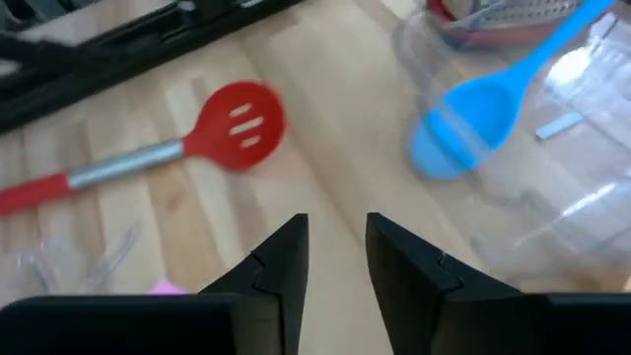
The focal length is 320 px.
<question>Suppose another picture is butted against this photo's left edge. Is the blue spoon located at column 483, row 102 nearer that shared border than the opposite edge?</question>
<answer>No</answer>
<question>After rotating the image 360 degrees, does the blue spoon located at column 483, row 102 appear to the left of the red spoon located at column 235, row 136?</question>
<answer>No</answer>
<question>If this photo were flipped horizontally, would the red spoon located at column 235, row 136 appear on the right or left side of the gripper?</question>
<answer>Right</answer>
